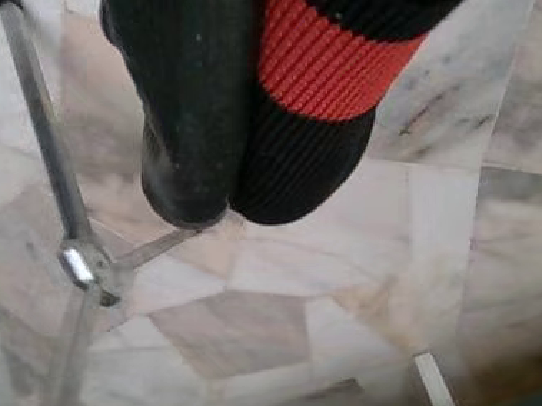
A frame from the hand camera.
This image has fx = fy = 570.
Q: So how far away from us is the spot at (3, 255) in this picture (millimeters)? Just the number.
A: 886
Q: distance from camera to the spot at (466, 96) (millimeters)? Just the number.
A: 838
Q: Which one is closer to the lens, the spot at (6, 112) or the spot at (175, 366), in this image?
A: spot at (6, 112)
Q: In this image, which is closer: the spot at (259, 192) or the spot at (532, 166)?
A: spot at (259, 192)
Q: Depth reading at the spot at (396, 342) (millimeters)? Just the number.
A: 1140
